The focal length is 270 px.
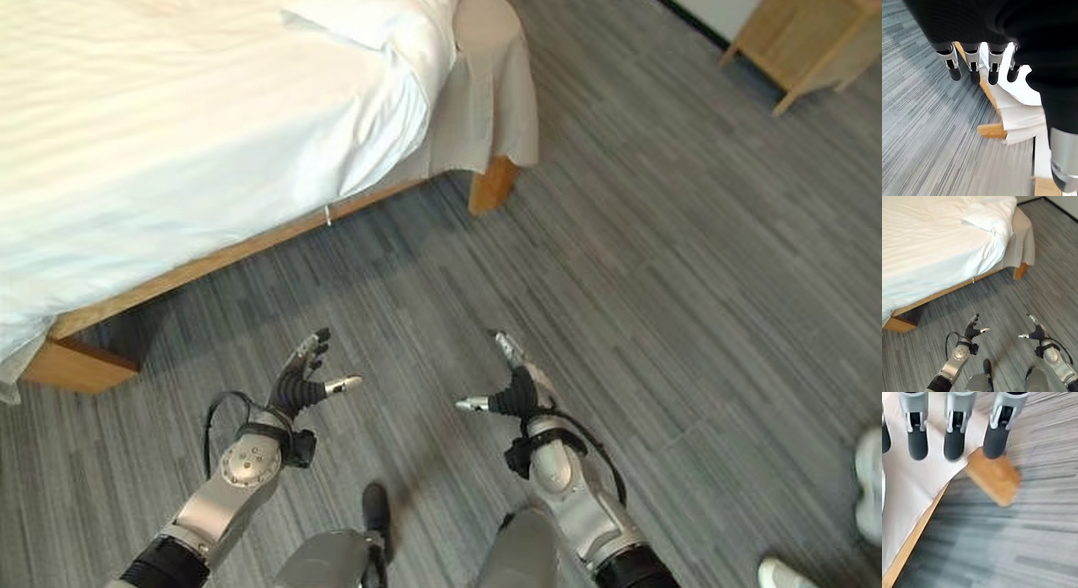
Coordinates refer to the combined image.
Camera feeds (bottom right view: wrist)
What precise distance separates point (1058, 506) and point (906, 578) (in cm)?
54.1

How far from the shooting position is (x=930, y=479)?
64.7 centimetres

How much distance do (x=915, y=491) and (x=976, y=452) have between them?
216mm

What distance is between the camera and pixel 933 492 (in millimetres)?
650

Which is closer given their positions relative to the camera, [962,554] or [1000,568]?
[1000,568]

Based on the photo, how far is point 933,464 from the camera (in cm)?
64.6

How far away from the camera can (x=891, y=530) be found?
583 mm

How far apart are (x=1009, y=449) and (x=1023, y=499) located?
0.784ft

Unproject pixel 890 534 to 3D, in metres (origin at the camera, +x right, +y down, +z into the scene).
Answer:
(-0.203, 0.101, 0.579)

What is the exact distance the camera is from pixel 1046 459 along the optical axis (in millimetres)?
849

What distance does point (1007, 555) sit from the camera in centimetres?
72.7

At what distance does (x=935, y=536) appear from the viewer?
92.7 cm

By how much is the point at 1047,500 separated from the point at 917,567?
0.470m

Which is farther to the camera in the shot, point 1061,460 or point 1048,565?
point 1061,460

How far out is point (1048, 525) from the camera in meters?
0.714

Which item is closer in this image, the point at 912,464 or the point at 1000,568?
the point at 912,464

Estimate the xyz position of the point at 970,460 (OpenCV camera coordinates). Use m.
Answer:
(-0.025, -0.080, 0.738)
